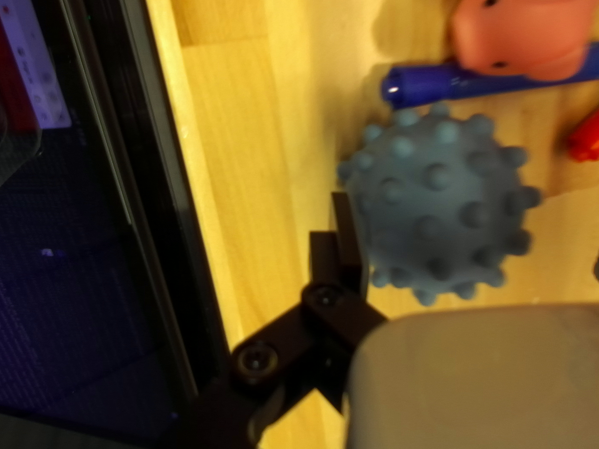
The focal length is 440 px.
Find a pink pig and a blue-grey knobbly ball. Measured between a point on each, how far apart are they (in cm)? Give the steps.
Pink pig: pixel (523, 37), depth ~ 14.4 cm
Blue-grey knobbly ball: pixel (439, 204), depth ~ 14.7 cm
Gap in the image plane ~ 6.0 cm
Depth gap = 14.7 - 14.4 = 0.3 cm
Straight-line distance = sqrt(gap in the image plane**2 + depth gap**2) = sqrt(6.0**2 + 0.3**2) = 6.0 cm
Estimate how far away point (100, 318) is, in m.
0.198
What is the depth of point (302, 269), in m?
0.220
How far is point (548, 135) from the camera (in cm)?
22.7
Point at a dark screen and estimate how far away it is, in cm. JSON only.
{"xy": [19, 242], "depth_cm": 19.1}
